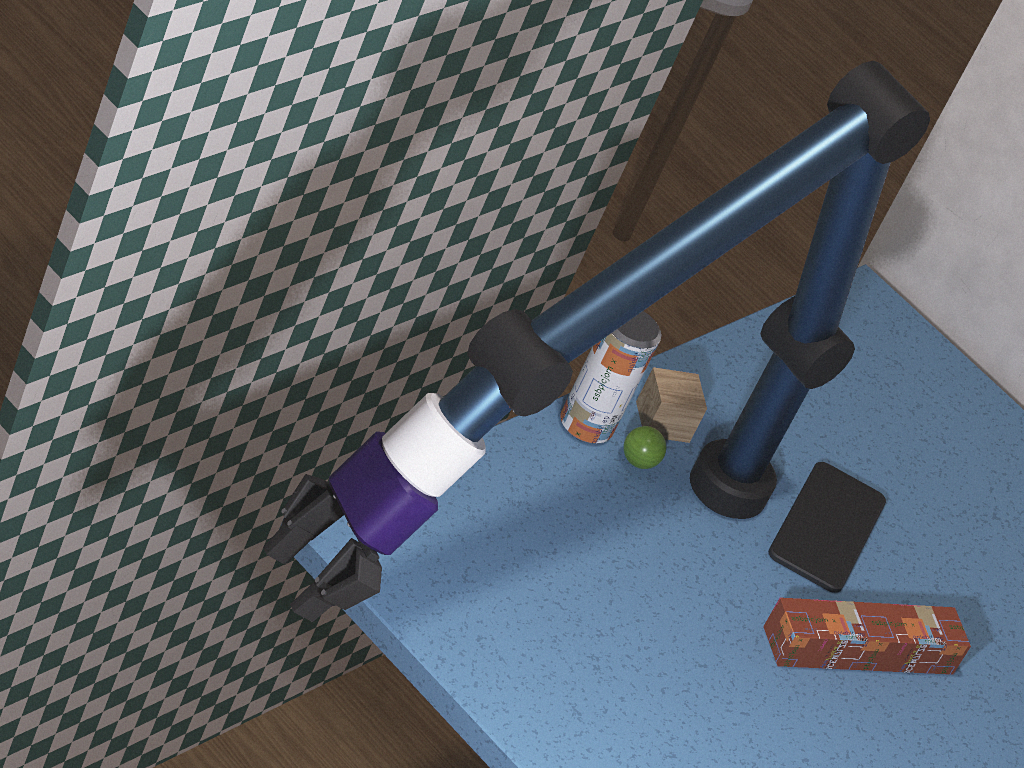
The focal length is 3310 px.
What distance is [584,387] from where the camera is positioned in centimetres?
303.0

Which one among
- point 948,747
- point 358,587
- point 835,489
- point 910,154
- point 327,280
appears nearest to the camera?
point 358,587

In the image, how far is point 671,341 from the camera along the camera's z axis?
15.634ft

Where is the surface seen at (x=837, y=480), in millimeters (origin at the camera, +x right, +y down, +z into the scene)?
(309, 92, 3135)

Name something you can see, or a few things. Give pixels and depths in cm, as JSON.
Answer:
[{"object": "block", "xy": [672, 403], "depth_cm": 307.5}, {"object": "can", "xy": [610, 380], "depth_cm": 300.9}]

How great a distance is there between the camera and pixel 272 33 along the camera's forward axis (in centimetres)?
293.2

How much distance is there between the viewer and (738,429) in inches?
118.92

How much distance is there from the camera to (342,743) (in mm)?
3999

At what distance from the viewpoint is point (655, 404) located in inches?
121.44

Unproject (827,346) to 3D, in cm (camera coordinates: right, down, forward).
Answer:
(27.9, -3.3, 291.9)

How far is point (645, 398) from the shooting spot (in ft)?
10.205

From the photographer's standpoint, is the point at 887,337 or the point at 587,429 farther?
the point at 887,337

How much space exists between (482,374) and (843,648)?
515mm

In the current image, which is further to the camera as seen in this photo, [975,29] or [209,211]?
[975,29]

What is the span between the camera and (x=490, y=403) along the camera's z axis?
261.4 centimetres

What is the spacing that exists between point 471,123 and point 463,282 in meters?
0.284

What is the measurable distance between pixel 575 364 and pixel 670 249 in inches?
79.30

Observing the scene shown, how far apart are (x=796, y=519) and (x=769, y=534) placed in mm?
33
